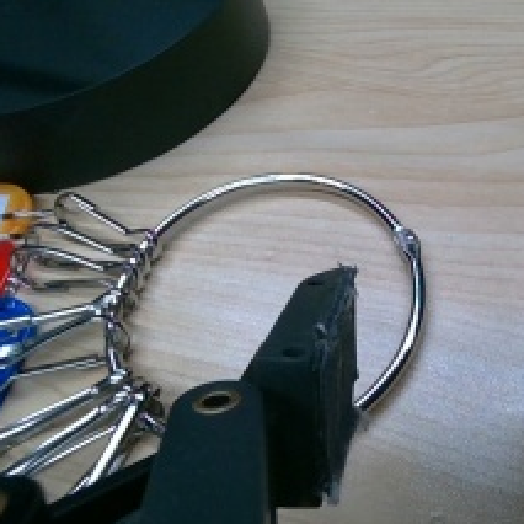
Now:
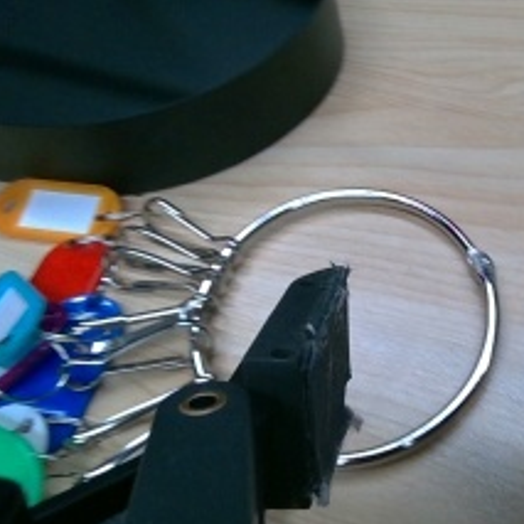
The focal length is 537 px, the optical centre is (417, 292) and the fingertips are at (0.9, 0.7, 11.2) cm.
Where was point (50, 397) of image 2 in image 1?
out of view
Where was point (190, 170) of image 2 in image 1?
[106, 164]
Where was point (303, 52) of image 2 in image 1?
[222, 37]
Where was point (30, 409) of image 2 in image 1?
out of view
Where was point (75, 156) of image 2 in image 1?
out of view
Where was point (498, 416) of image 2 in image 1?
[425, 394]
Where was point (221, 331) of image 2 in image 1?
[138, 326]
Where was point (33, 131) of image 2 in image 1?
out of view
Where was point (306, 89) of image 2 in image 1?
[228, 75]
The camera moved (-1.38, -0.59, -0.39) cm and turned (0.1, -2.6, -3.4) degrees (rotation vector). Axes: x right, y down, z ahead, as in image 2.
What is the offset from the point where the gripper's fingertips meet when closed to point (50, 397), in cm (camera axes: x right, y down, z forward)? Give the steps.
Match in image 1: out of view, so can't triangulate
Estimated depth ≈ 13.8 cm
Right of the camera = (x - centre x) * depth / focal length = (50 - 417) * 13.8 / 537 = -9.4 cm
Down from the camera = (y - centre y) * depth / focal length = (397 - 292) * 13.8 / 537 = 2.7 cm
Offset = (right, down, depth) - fingertips = (-9.4, 2.7, 13.8) - (0.9, 0.7, 11.2) = (-10.3, 2.0, 2.6) cm
Would the fingertips close on that exact spot? no
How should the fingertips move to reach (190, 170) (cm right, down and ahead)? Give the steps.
Match in image 1: (106, 164)
Lens distortion: small
With the camera's turn undone = (106, 164) rotated by (-0.1, 2.6, 3.4) degrees = (146, 151)
Disparity in x = 146 - 190 = -44 px
Pixels from centre = 146 - 417 = -271 px
Depth = (focal length * move right - pixels from centre * move ahead) / disparity = (537 * (-1.38) - (-271) * (-0.39)) / (-44) = (-741.06 - 105.69) / (-44) = -846.75 / (-44) = 19.2 cm
Right of the camera = (x - centre x) * depth / focal length = (190 - 417) * 19.2 / 537 = -8.1 cm
Down from the camera = (y - centre y) * depth / focal length = (170 - 292) * 19.2 / 537 = -4.4 cm
Offset = (right, down, depth) - fingertips = (-8.1, -4.4, 19.2) - (0.9, 0.7, 11.2) = (-9.0, -5.1, 8.0) cm
Would the fingertips close on that exact spot? no
